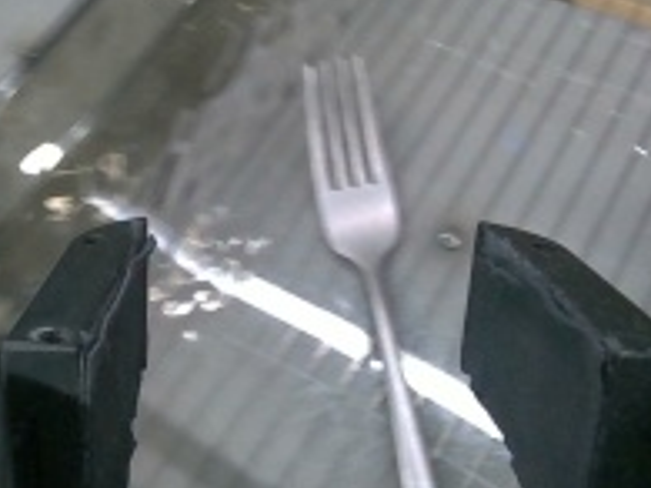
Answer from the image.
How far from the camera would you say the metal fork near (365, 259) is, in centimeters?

around 22.4 cm

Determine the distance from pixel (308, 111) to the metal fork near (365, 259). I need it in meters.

around 0.059 m

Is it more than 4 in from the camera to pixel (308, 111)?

yes

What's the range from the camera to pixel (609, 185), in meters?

around 0.235 m

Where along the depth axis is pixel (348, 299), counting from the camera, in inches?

around 8.7 in

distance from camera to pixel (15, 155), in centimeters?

around 17.3 cm

